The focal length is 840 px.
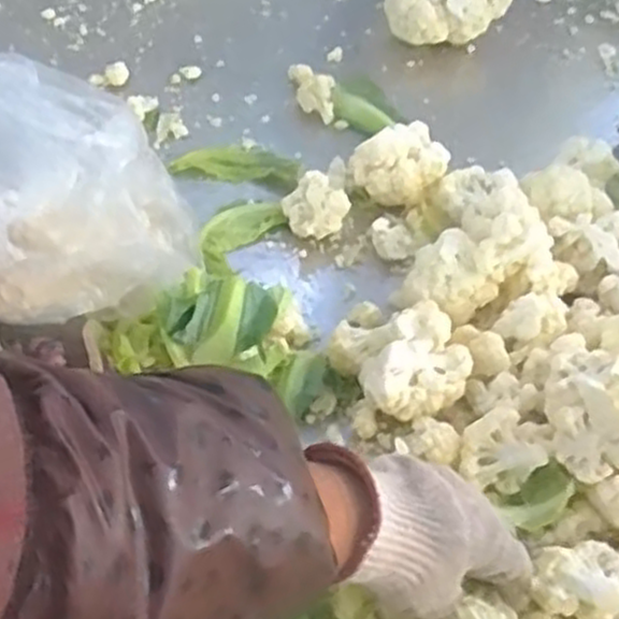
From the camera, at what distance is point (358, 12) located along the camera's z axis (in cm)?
95.4

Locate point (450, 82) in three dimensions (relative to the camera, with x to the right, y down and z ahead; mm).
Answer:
(152, -244, 911)

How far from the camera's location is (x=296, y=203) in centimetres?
75.1

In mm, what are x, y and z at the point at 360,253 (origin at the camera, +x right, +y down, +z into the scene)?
(45, -50, 745)

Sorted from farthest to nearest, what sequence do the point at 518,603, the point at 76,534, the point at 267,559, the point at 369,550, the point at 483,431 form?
the point at 483,431 > the point at 518,603 > the point at 369,550 > the point at 267,559 > the point at 76,534

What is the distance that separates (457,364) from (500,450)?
0.240 feet

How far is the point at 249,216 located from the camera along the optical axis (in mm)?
760

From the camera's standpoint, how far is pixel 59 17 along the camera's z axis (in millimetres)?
932

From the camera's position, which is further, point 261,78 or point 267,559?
point 261,78

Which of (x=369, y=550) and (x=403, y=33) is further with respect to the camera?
(x=403, y=33)

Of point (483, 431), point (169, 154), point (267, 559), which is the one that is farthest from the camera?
point (169, 154)

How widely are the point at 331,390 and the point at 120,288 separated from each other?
0.176 metres

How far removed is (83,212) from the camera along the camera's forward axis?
566mm

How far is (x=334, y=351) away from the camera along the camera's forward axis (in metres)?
0.641

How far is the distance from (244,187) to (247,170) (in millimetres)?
26

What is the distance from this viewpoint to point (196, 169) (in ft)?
2.643

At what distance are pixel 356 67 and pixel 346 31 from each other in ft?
0.201

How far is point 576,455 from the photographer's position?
0.566 m

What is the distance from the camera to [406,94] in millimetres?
891

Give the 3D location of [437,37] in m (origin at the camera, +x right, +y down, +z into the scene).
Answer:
(0.134, -0.284, 0.888)

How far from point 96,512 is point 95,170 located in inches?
12.70

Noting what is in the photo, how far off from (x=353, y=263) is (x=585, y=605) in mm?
345

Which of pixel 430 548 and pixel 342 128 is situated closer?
pixel 430 548
